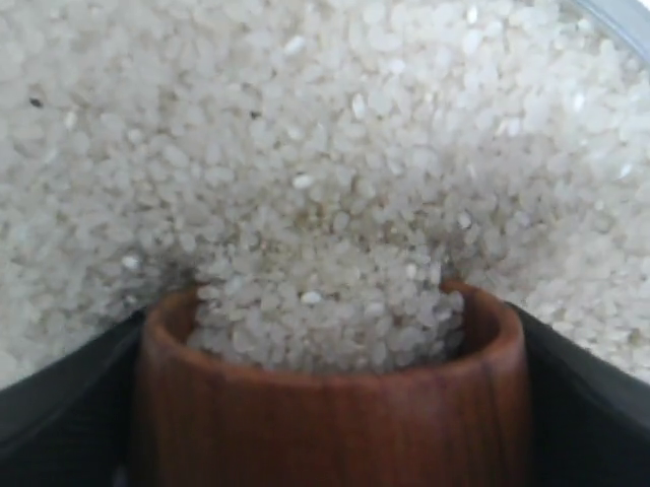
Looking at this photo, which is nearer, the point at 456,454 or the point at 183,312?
the point at 456,454

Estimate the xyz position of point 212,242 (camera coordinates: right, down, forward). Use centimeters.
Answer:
(-2.5, 0.4, 11.4)

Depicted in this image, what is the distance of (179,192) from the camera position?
111 mm

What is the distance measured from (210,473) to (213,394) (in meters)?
0.01

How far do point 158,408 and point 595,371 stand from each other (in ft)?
0.23

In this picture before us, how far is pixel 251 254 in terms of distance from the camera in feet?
0.37

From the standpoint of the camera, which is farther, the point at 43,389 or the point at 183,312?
the point at 183,312

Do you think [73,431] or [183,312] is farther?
[183,312]

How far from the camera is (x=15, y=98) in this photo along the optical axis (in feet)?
0.34

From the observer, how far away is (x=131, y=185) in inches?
4.35

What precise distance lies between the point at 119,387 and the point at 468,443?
59mm

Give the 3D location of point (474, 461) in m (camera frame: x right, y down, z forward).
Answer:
(0.023, 0.036, 0.076)

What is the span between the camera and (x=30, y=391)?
77 millimetres

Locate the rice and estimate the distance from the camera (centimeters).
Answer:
(326, 153), 11.2 centimeters

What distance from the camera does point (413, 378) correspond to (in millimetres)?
72

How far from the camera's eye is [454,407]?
0.07 m

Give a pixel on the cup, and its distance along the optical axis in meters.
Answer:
[334, 417], 0.069 meters

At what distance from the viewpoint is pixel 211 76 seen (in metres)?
0.11

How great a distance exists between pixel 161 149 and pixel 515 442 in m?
0.09
